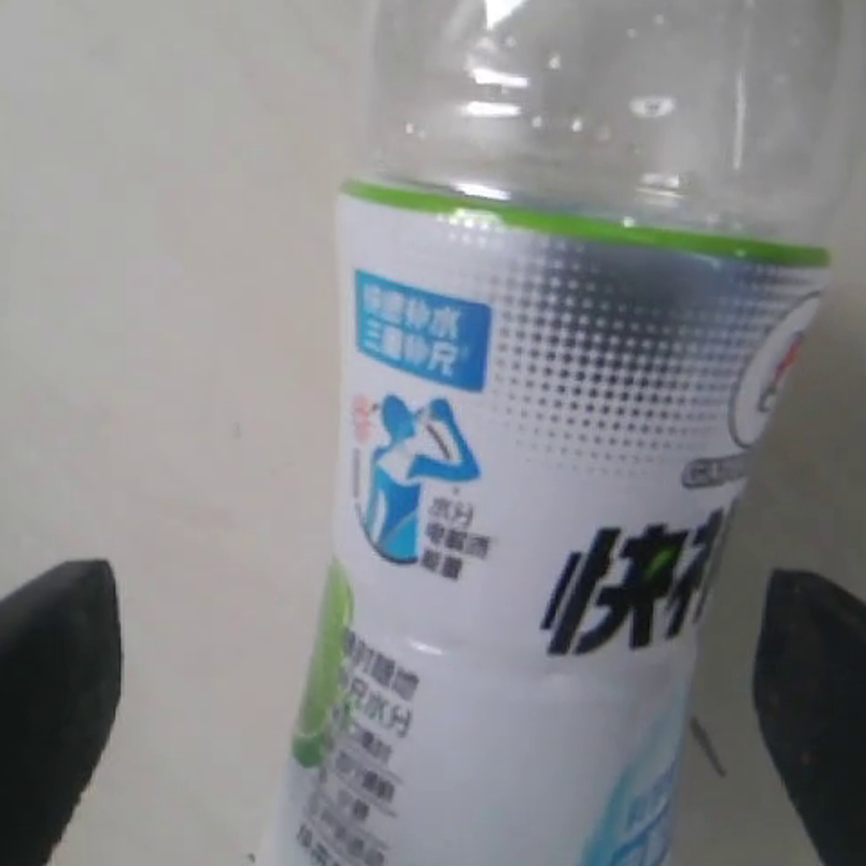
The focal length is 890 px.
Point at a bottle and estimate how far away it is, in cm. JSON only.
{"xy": [585, 211], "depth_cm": 10.1}
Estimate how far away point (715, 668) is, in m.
0.177
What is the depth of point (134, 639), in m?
0.201
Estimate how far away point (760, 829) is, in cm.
18.2
